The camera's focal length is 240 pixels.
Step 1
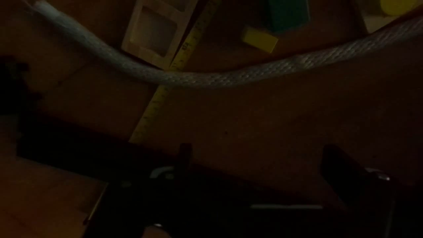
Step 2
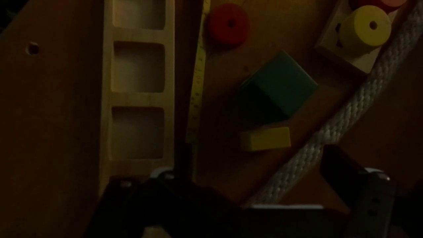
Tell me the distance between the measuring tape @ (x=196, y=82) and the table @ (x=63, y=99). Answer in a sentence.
It's about 10cm.

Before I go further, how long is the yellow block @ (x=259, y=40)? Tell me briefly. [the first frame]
Estimated 4cm.

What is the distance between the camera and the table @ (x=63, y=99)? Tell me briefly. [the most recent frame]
Estimated at 19cm.

